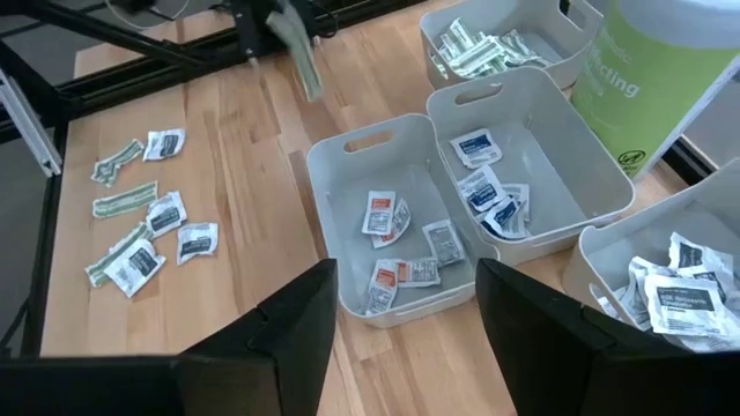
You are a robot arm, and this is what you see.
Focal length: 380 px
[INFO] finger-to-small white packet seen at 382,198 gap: 33.2 centimetres
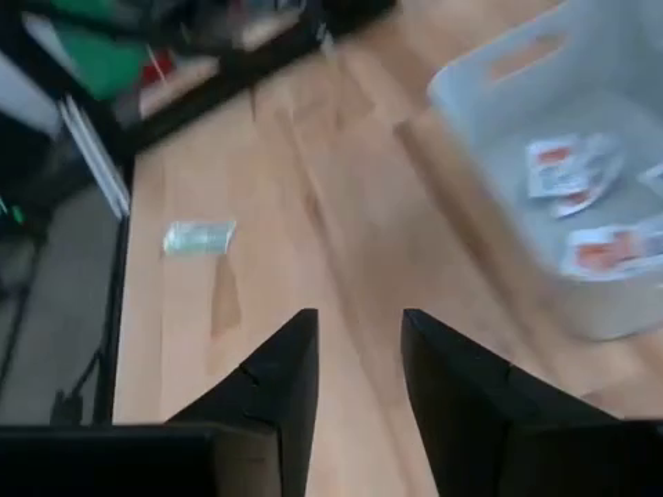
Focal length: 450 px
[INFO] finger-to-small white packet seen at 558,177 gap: 25.6 centimetres
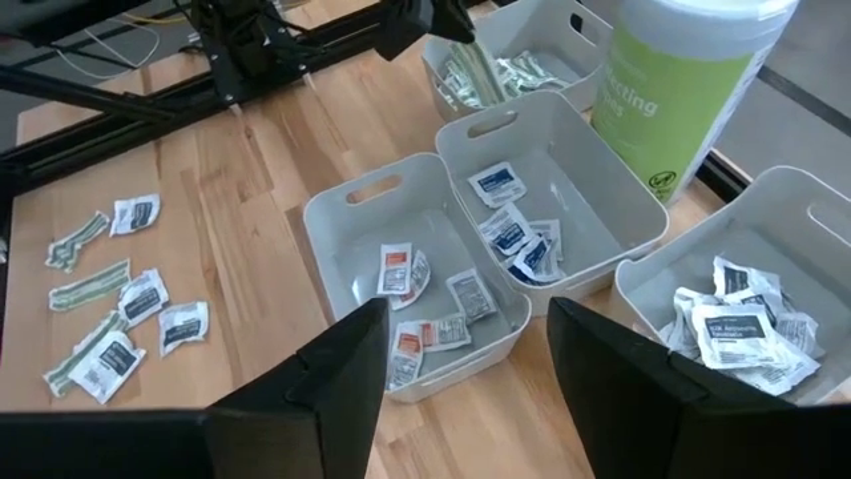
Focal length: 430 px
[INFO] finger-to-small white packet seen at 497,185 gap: 37.3 centimetres
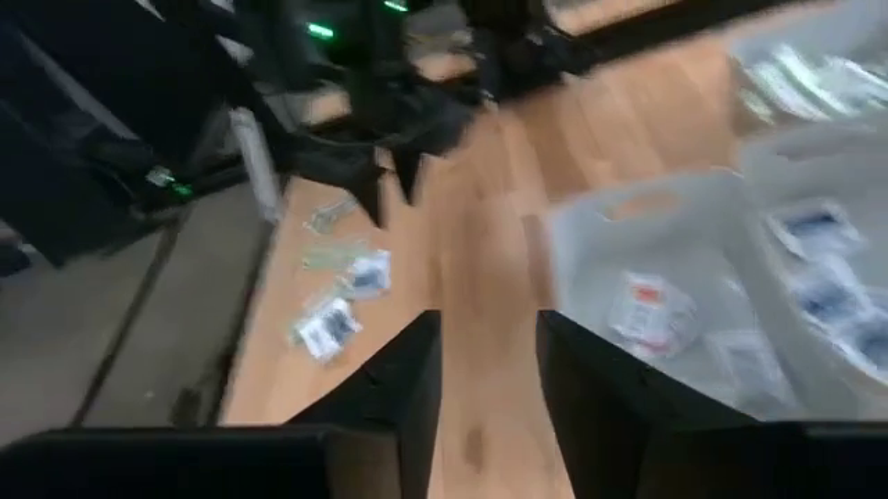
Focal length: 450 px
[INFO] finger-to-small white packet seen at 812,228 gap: 36.1 centimetres
